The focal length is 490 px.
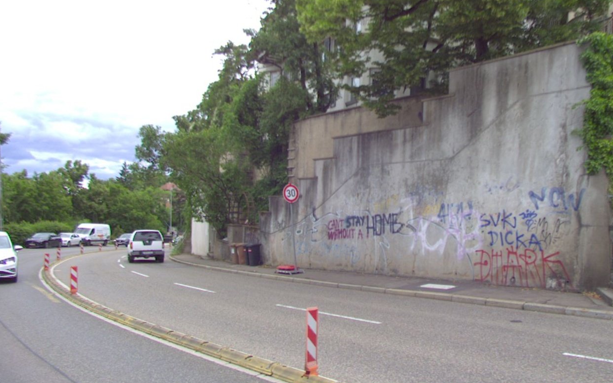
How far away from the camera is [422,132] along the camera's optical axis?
13.6 metres

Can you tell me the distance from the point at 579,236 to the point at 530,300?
1772mm

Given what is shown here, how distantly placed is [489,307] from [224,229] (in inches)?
750

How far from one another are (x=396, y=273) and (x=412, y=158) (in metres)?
3.31

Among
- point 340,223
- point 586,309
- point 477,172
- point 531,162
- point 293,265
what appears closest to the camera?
point 586,309

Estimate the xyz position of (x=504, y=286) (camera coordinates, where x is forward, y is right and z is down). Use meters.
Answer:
(11.25, 4.70, 2.18)

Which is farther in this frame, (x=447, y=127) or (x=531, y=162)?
(x=447, y=127)

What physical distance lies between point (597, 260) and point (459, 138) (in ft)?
14.7

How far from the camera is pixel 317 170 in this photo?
20.7m

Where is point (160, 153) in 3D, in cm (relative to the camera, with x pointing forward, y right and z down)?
(2657, -751, -188)

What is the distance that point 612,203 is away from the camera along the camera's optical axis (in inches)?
389

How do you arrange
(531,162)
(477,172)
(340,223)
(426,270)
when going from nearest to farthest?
(531,162), (477,172), (426,270), (340,223)

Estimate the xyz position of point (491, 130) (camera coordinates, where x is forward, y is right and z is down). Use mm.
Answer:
(11813, 4531, -1457)

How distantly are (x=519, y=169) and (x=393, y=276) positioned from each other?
4.91m

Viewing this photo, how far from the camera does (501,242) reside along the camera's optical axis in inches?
451

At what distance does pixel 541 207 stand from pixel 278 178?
50.9 feet

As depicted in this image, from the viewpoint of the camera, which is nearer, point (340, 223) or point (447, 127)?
point (447, 127)

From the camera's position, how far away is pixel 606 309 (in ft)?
27.6

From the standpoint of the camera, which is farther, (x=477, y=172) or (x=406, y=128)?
(x=406, y=128)

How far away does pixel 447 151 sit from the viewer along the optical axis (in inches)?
505

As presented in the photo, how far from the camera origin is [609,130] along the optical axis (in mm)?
9795

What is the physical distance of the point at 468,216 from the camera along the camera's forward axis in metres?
12.3

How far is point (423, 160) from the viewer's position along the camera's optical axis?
13.5 meters
